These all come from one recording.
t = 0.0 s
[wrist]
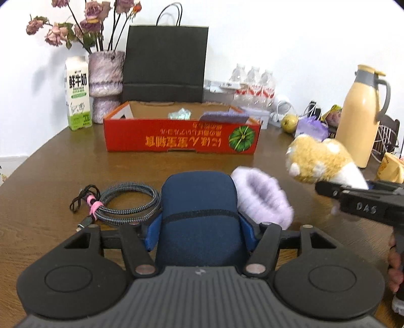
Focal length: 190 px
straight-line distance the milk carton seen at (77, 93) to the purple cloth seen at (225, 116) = 452 millimetres
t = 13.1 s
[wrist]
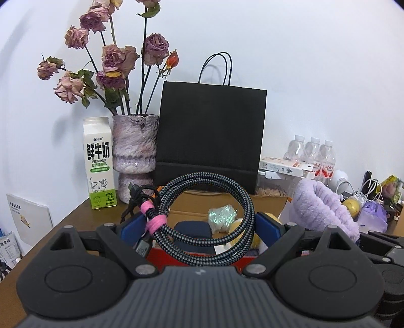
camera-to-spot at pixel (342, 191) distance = 524 millimetres
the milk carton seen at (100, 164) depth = 421 millimetres
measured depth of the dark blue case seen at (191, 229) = 345 millimetres
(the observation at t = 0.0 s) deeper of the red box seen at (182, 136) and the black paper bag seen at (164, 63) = the black paper bag
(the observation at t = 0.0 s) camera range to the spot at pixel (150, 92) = 541 millimetres
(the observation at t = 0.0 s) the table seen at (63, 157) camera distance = 331 millimetres
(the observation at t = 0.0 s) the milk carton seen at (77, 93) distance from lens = 451 millimetres
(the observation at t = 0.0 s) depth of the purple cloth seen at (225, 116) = 349 millimetres
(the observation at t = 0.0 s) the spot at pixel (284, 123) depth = 622 millimetres
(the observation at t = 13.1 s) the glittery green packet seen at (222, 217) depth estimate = 375 millimetres
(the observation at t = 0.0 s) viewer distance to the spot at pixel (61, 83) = 539 millimetres
